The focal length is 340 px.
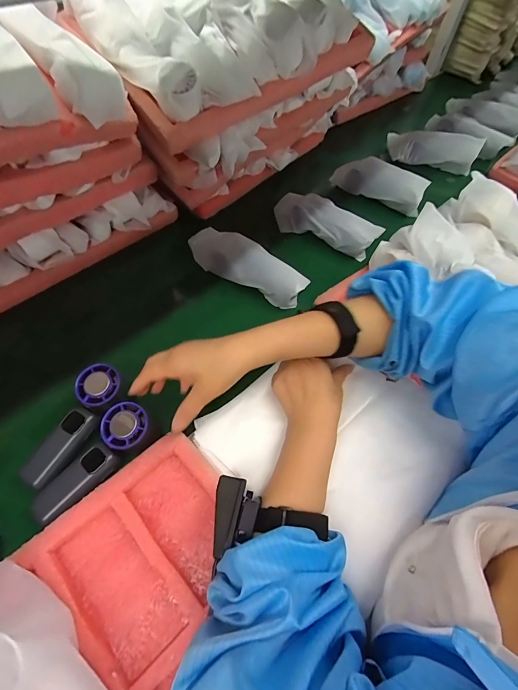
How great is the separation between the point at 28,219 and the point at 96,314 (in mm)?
229

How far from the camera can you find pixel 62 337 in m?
0.681

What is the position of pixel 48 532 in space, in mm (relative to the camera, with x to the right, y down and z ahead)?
(-212, 189, 339)

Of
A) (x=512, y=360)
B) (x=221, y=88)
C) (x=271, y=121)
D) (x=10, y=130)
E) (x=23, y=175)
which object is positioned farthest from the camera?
(x=271, y=121)

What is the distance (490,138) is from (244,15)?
2.143 ft

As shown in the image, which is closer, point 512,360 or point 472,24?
point 512,360

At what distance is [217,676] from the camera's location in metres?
0.223

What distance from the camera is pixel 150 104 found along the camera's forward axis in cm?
47.8

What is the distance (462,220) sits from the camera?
1.809ft

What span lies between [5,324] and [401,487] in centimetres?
71.5

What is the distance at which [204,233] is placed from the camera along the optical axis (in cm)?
56.7

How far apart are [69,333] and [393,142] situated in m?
0.862

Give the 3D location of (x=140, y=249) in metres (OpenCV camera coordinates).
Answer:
(-0.237, -0.191, 0.675)

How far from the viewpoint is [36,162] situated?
0.437m

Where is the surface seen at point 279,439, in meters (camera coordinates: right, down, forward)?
(0.025, 0.112, 0.399)

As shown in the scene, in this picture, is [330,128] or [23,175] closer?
[23,175]

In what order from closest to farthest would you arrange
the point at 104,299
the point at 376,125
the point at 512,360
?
the point at 512,360
the point at 104,299
the point at 376,125

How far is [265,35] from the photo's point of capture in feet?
1.633

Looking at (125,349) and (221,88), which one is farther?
(125,349)

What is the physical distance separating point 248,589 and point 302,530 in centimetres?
6.2

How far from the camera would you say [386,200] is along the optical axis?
701 millimetres

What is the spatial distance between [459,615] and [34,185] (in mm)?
621

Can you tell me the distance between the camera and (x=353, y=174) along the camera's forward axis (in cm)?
70.1
